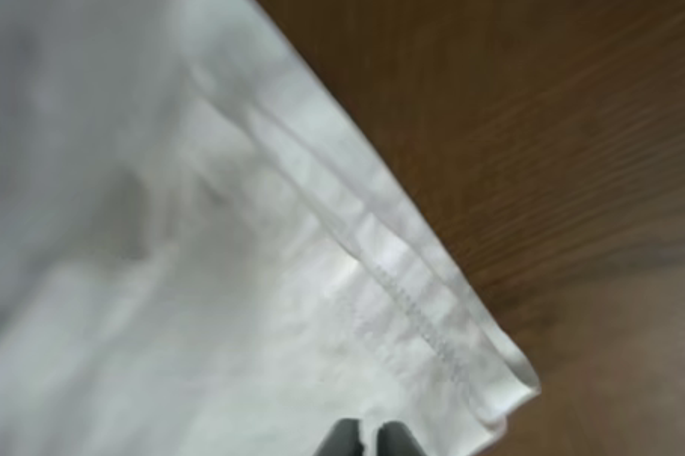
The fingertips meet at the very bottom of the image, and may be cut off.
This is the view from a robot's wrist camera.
**Question:** What is the distance that the fingertips are from the white cloth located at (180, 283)?
**Answer:** 13.0 cm

